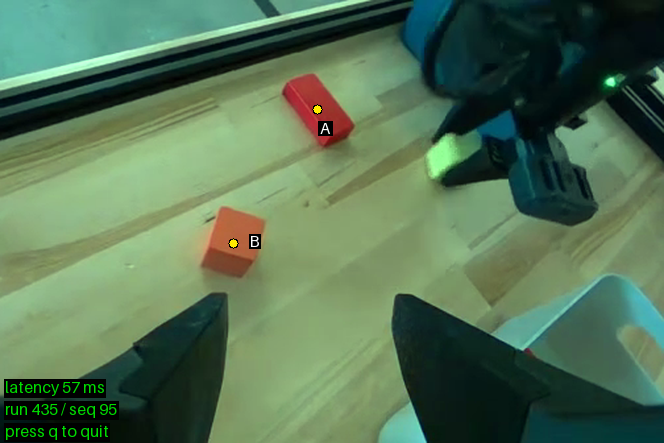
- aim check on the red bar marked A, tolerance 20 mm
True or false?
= False.
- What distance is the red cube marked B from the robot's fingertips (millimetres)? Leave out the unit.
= 151
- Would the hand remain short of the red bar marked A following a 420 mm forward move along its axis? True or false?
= False.
